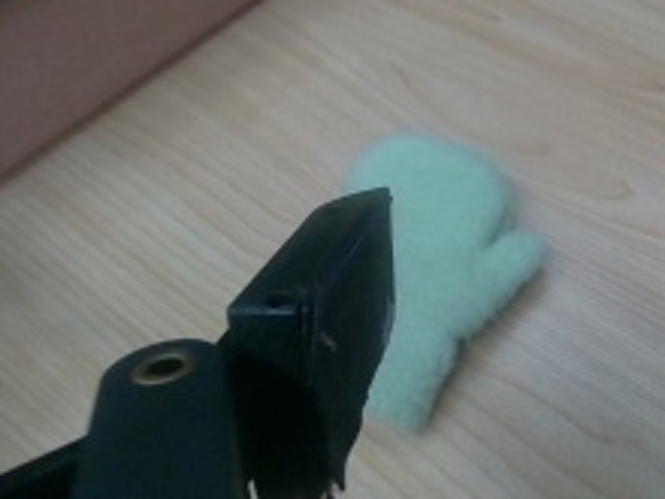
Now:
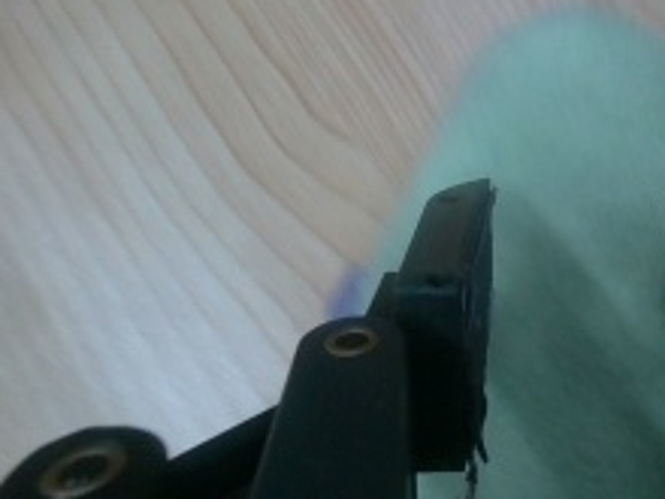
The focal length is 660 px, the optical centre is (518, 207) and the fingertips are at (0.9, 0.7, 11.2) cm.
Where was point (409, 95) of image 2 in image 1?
[323, 195]
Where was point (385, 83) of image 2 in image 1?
[309, 193]
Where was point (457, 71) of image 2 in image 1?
[342, 177]
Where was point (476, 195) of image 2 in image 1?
[363, 205]
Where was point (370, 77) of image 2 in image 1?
[301, 192]
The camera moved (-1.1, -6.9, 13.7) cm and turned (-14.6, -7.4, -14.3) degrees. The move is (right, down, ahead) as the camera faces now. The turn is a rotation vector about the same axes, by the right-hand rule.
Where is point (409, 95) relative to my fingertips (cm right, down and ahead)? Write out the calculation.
In image 1: (323, 195)
Lens distortion: small
Without the rotation = (323, 195) rotated by (14.6, 7.4, 14.3) degrees = (436, -12)
Parallax in y = -12 - 95 = -107 px
Pixels from centre = -12 - 207 = -219 px
Depth = (focal length · move down - pixels from centre · move ahead) / parallax = (660 · (-6.9) - (-219) · 13.7) / (-107) = (-4554 - (-3000.3)) / (-107) = -1553.7 / (-107) = 14.5 cm
Right of the camera = (x - centre x) · depth / focal length = (409 - 518) · 14.5 / 660 = -2.4 cm
Down from the camera = (y - centre y) · depth / focal length = (95 - 207) · 14.5 / 660 = -2.5 cm
Offset = (right, down, depth) - fingertips = (-2.4, -2.5, 14.5) - (0.9, 0.7, 11.2) = (-3.3, -3.2, 3.3) cm
Would closing now pinch that exact spot? no
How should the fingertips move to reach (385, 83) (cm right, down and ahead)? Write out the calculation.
In image 1: (309, 193)
Lens distortion: small
Without the rotation = (309, 193) rotated by (14.6, 7.4, 14.3) degrees = (423, -18)
Parallax in y = -18 - 83 = -101 px
Pixels from centre = -18 - 207 = -225 px
Depth = (focal length · move down - pixels from centre · move ahead) / parallax = (660 · (-6.9) - (-225) · 13.7) / (-101) = (-4554 - (-3082.5)) / (-101) = -1471.5 / (-101) = 14.6 cm
Right of the camera = (x - centre x) · depth / focal length = (385 - 518) · 14.6 / 660 = -2.9 cm
Down from the camera = (y - centre y) · depth / focal length = (83 - 207) · 14.6 / 660 = -2.7 cm
Offset = (right, down, depth) - fingertips = (-2.9, -2.7, 14.6) - (0.9, 0.7, 11.2) = (-3.8, -3.4, 3.4) cm
Would closing now pinch that exact spot? no
